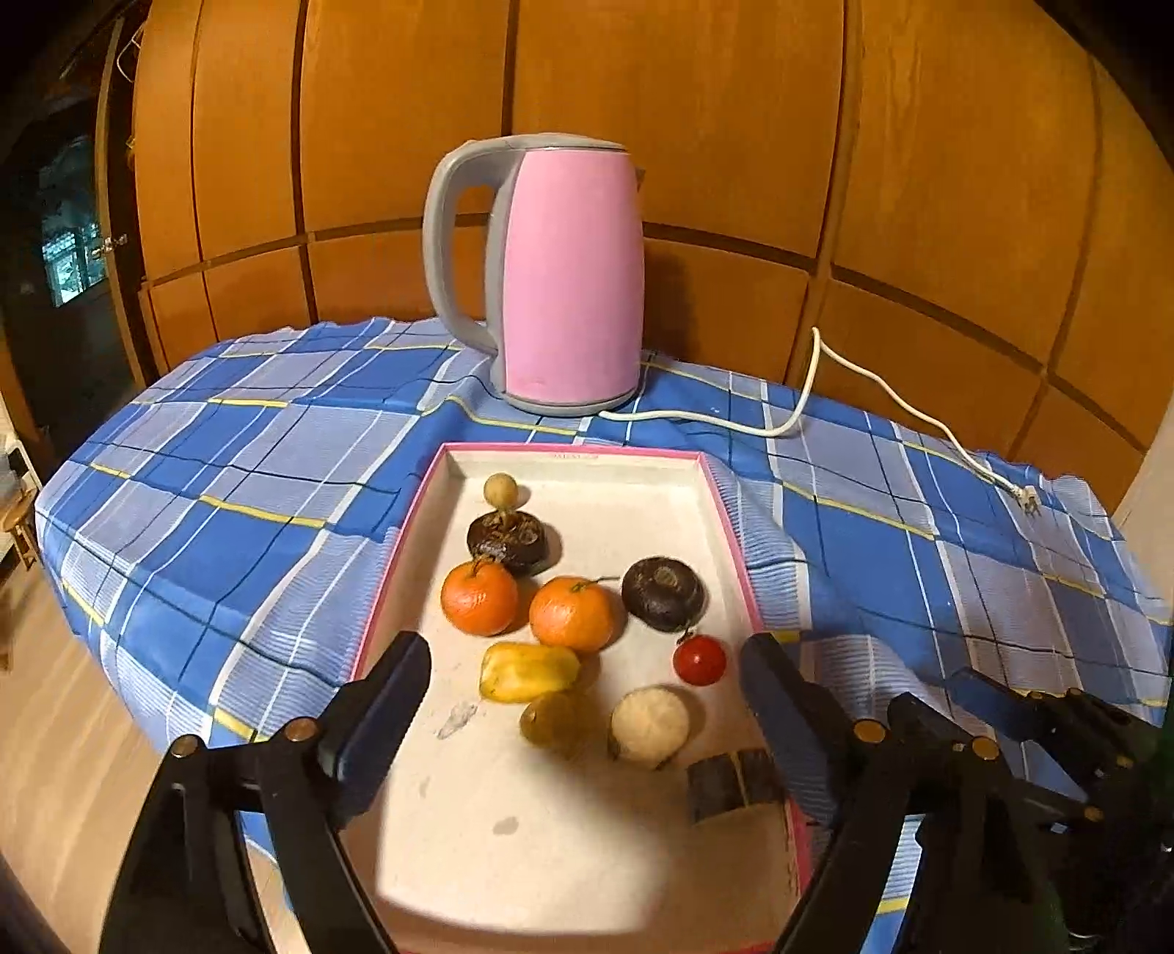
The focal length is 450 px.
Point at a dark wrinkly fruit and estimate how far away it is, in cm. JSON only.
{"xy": [662, 591], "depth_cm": 22.5}
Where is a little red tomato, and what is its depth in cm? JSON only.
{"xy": [698, 660], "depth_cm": 19.8}
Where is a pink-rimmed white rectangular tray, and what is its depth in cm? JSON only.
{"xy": [495, 842], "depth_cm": 14.7}
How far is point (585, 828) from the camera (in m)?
0.155
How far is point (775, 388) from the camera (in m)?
0.475
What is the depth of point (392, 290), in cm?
57.5
